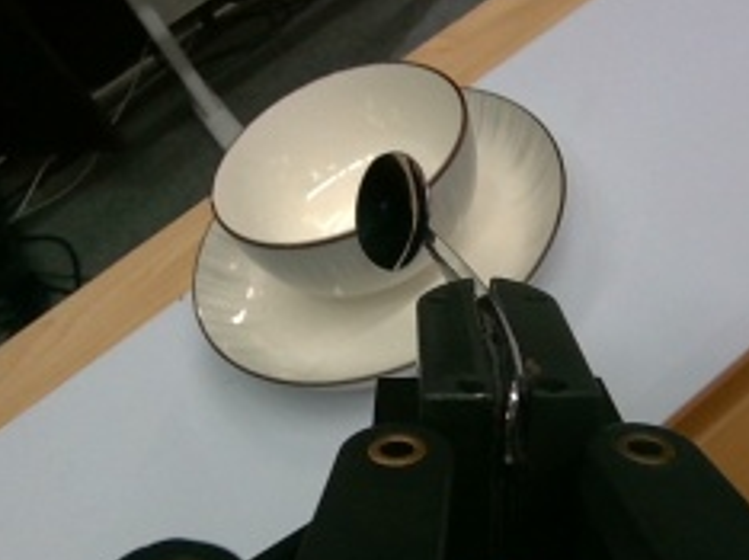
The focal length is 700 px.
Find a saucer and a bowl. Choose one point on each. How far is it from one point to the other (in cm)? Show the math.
Saucer: pixel (305, 340), depth ~ 31.9 cm
Bowl: pixel (379, 107), depth ~ 32.4 cm
Offset across the image ~ 11.4 cm
Depth offset = 32.4 - 31.9 = 0.5 cm
Total distance = sqrt(offset across the image**2 + depth offset**2) = sqrt(11.4**2 + 0.5**2) = 11.4 cm
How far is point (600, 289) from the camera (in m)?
0.294
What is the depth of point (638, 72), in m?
0.364
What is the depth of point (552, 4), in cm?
46.0
